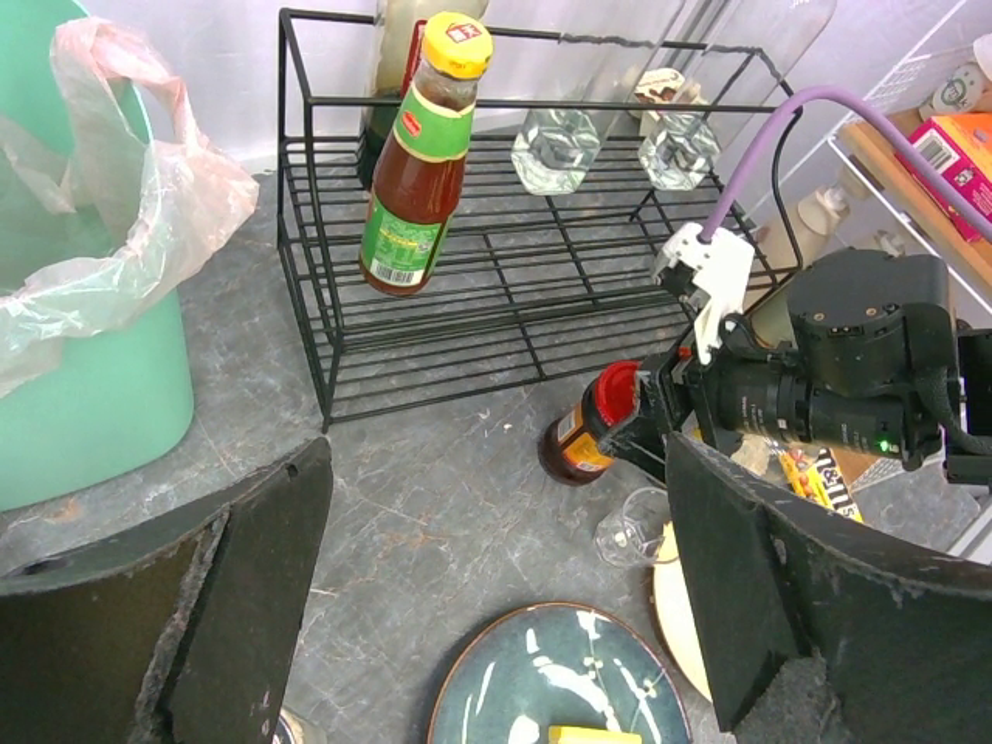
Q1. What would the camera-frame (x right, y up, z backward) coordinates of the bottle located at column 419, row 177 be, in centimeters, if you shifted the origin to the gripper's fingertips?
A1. (-4.6, 12.8, -18.8)

